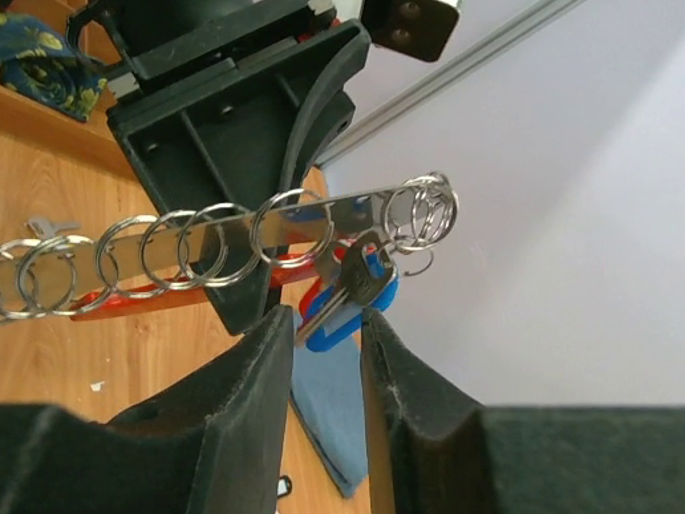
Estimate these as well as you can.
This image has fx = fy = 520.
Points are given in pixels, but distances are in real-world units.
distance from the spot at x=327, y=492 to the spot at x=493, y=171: 22 inches
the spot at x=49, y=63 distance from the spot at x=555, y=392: 29 inches
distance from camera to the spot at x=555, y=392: 28 inches
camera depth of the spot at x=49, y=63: 20 inches
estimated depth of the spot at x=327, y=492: 26 inches
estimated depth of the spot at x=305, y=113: 7 inches
